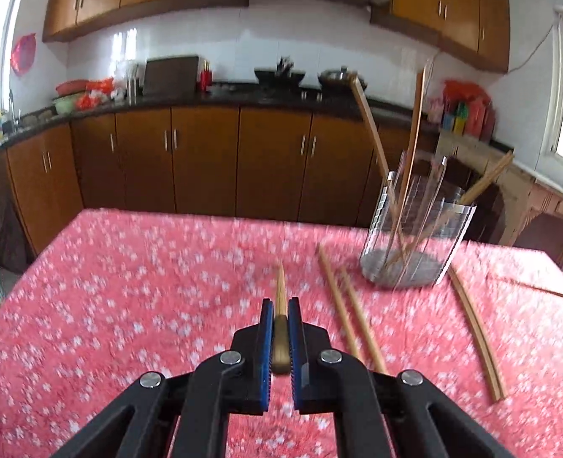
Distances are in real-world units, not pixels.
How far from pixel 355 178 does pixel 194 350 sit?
1424 mm

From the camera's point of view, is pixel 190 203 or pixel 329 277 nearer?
pixel 329 277

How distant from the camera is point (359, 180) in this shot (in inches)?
58.39

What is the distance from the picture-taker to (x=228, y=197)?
59.91 inches

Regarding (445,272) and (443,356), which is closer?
(443,356)

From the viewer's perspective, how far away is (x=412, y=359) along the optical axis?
0.751 ft

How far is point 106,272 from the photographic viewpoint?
11.35 inches

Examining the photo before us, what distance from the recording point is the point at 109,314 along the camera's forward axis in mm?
235

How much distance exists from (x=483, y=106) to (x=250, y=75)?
175.1cm

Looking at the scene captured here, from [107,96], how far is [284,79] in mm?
1377

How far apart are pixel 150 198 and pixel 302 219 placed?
0.975 meters

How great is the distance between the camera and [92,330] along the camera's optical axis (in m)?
0.210

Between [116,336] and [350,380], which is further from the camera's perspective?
[116,336]

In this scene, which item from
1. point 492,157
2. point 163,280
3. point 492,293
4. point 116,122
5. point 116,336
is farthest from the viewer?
point 116,122

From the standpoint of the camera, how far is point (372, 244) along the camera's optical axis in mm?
342

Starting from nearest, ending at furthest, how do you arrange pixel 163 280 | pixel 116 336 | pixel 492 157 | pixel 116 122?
pixel 116 336
pixel 163 280
pixel 492 157
pixel 116 122

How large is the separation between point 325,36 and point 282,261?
185.6 cm

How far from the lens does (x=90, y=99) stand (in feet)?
4.388

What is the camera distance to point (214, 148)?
135.4 centimetres

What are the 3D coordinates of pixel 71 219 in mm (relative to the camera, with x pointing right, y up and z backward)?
(-1435, 84, -1359)

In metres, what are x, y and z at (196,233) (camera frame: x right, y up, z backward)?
(-0.132, -0.007, -0.389)

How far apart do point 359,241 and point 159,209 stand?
1450 millimetres
